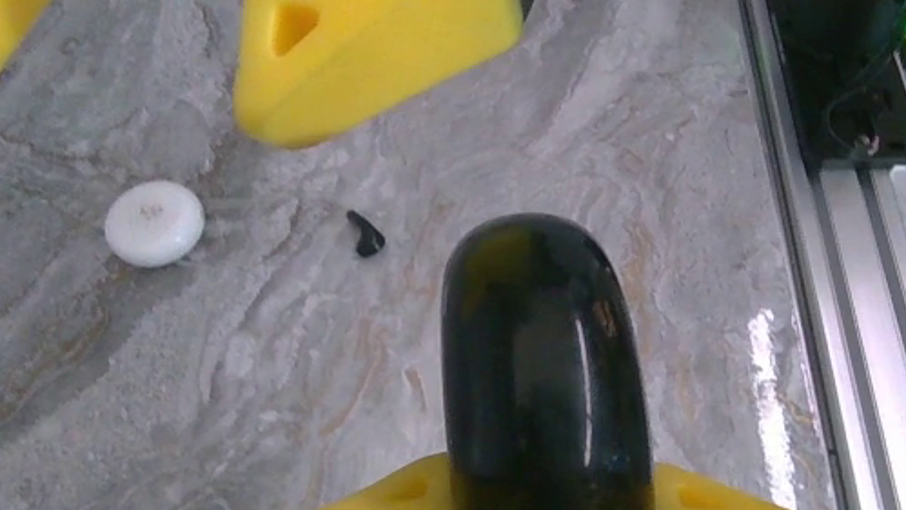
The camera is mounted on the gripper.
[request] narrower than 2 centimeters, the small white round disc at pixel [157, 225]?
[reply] no
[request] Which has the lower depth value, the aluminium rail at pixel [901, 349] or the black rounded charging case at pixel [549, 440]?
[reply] the black rounded charging case
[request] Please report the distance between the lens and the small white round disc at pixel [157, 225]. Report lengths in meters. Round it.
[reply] roughly 0.37 meters
